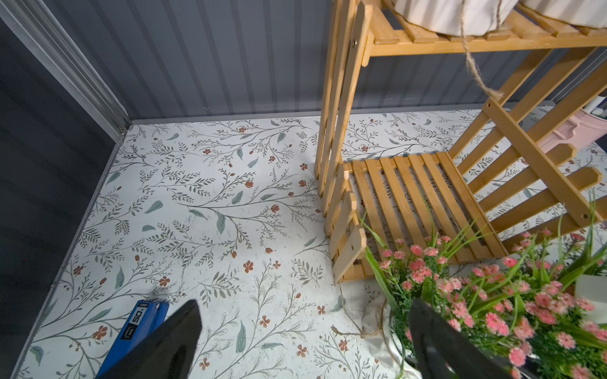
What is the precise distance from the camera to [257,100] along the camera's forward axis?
527 millimetres

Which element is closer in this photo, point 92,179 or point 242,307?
point 242,307

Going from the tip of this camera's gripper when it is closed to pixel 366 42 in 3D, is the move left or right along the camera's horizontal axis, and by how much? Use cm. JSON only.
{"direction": "right", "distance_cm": 4.7}

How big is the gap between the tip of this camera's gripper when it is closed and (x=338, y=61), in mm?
210

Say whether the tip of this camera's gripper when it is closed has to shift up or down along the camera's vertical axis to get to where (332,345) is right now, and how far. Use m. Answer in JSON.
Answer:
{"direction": "down", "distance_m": 0.152}

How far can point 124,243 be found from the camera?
353 mm

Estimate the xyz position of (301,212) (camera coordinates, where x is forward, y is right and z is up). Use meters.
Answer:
(0.393, -0.004, -0.041)

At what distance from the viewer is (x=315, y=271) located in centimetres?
34.1

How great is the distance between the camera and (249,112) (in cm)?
55.3

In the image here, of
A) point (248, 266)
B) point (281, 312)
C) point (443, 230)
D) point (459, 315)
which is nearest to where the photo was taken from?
point (459, 315)

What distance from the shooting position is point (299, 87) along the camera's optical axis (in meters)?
0.512

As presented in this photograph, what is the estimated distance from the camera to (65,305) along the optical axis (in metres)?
0.307

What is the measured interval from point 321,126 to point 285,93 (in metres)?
0.242

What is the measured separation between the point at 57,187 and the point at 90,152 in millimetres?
101

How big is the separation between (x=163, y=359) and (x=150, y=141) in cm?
51.3

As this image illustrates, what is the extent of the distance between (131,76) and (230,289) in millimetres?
464

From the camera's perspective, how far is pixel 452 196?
15.70 inches

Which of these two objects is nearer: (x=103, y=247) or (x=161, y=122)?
(x=103, y=247)

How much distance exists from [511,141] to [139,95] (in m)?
0.725

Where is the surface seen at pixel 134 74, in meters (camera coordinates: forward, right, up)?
(0.447, -0.356, 0.226)

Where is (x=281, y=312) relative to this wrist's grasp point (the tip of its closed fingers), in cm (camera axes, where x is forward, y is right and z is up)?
(21.5, -3.1, -11.9)

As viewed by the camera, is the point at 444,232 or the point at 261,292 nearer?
the point at 261,292

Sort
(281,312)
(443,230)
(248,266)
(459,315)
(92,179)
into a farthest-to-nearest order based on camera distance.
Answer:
(92,179) → (443,230) → (248,266) → (281,312) → (459,315)

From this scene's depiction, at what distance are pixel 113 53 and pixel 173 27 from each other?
0.136 meters

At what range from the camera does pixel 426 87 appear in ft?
1.803

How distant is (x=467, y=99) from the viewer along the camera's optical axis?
59.5 centimetres

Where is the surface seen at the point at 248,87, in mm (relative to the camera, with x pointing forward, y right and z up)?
(498, -129, 222)
